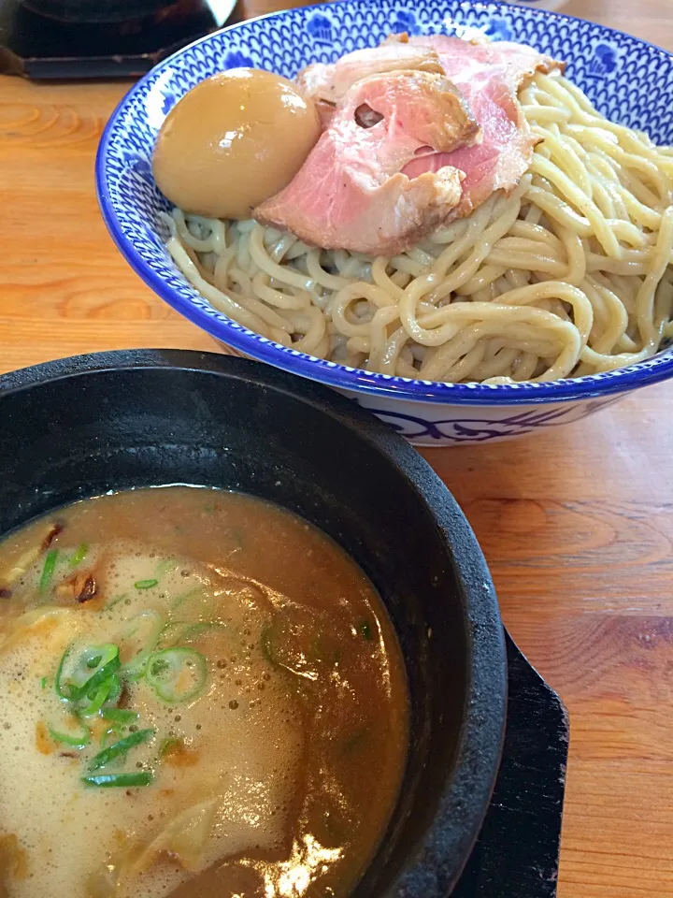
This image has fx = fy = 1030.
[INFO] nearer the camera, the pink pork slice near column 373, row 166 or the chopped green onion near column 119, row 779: chopped green onion
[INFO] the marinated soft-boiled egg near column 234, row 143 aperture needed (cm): 4.3
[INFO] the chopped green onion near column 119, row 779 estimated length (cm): 1.7
